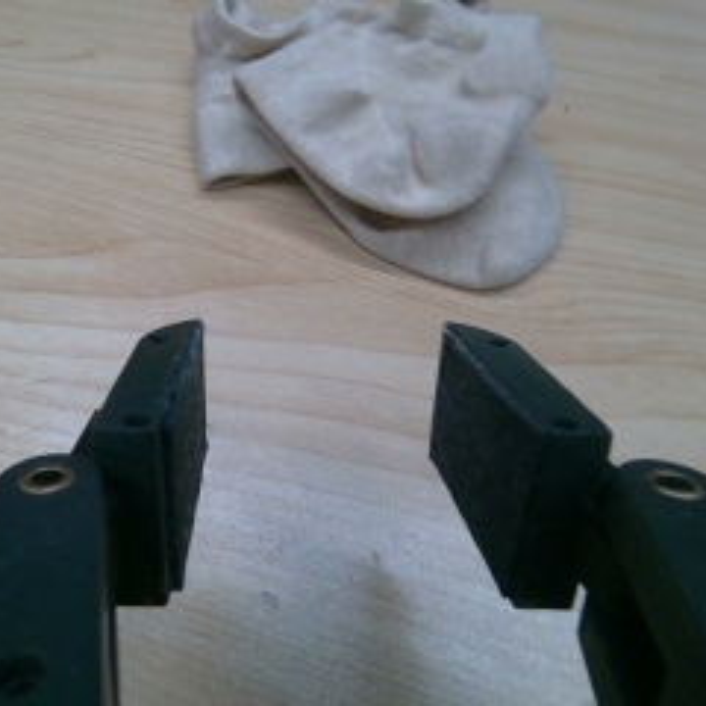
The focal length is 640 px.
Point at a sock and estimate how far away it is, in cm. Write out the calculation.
Location: (398, 98)
Endpoints: (300, 162), (540, 43)
Size in the image = √((540 − 300)² + (162 − 43)²) = 268 px
Actual size ≈ 7.4 cm
Distance = focal length × actual size ÷ size in the image = 640 × 7.4 ÷ 268 = 17.7 cm
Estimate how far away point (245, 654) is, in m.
0.114
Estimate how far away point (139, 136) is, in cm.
21.9
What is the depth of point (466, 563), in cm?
12.5
